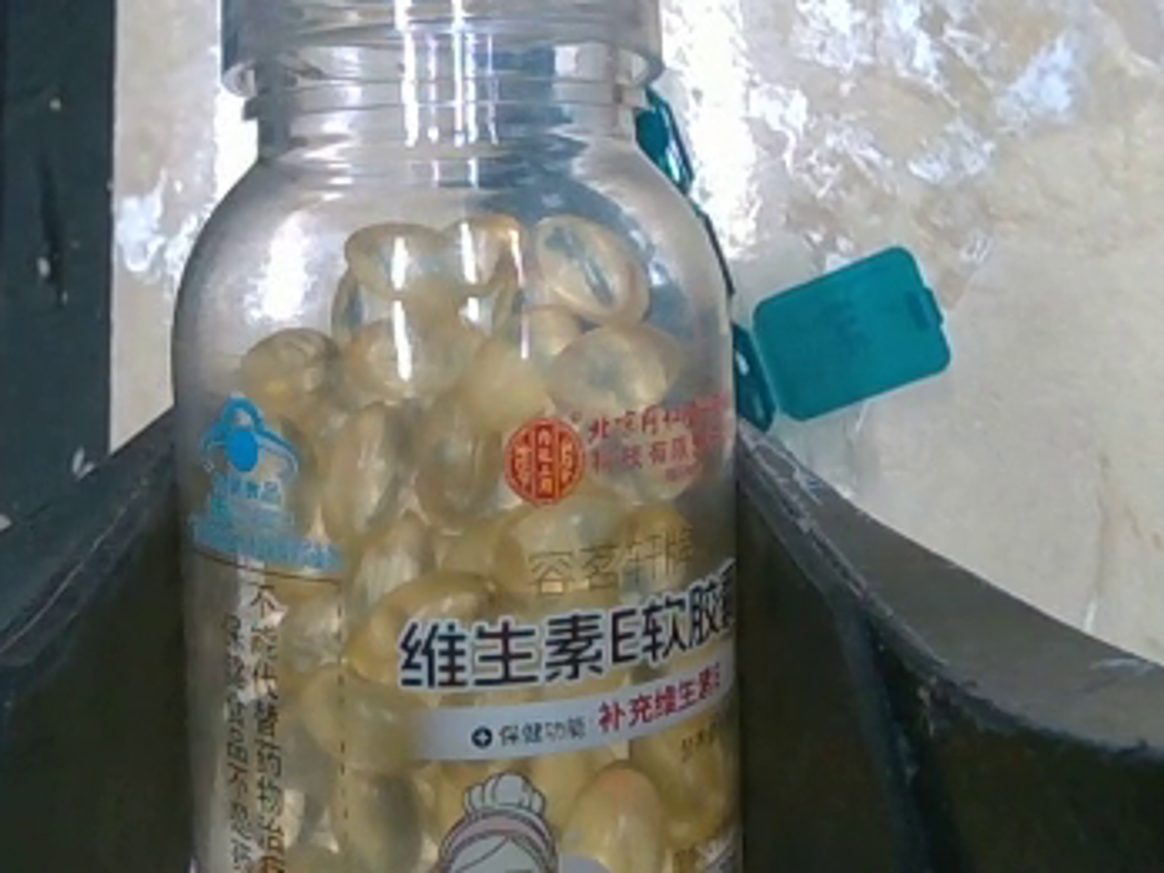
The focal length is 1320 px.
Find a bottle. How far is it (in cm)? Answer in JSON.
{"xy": [456, 359], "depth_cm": 10.1}
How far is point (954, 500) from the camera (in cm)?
30.6
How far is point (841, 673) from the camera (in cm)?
9.0
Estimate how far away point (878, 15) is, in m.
0.34
